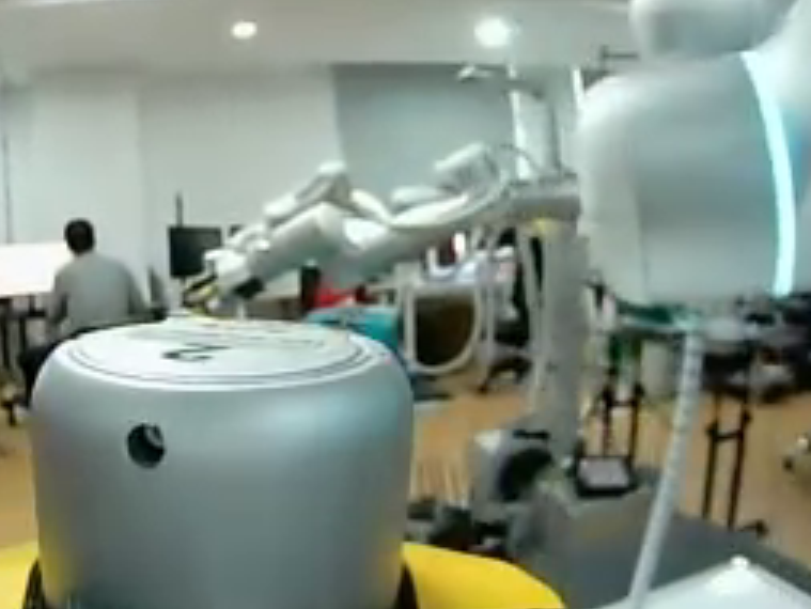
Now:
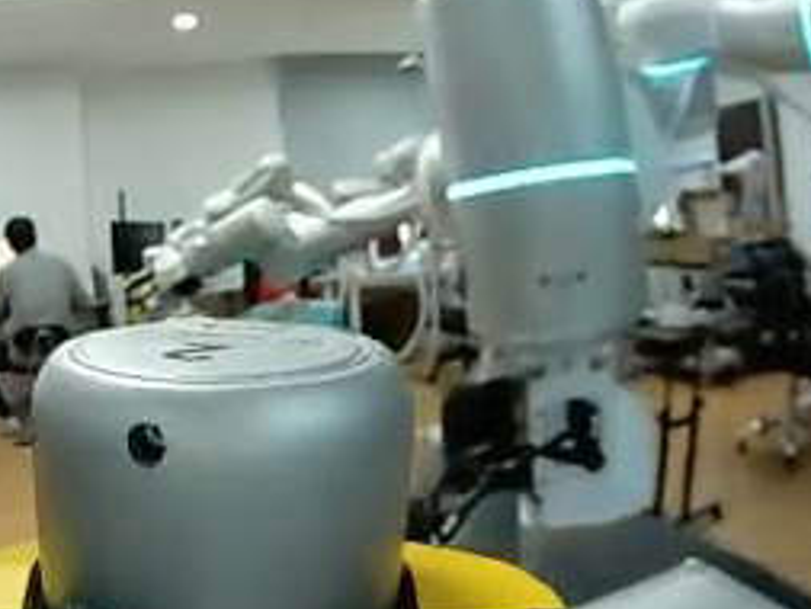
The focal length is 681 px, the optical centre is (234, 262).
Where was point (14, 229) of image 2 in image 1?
[73, 231]
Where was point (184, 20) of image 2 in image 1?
[243, 28]
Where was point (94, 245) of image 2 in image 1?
[152, 248]
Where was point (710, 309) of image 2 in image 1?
[759, 324]
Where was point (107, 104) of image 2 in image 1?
[166, 109]
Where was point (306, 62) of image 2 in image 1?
[364, 70]
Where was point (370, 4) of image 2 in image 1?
[427, 14]
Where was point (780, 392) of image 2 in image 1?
out of view
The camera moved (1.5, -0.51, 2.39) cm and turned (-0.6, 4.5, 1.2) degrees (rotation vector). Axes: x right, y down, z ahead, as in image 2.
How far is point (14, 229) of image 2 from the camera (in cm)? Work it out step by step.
Match in image 1: (73, 231)
Lens distortion: too large to triangulate
Estimated depth ≈ 390.1 cm
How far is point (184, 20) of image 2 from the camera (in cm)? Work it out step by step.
Match in image 1: (243, 28)
Lens distortion: too large to triangulate
Estimated depth ≈ 422.6 cm
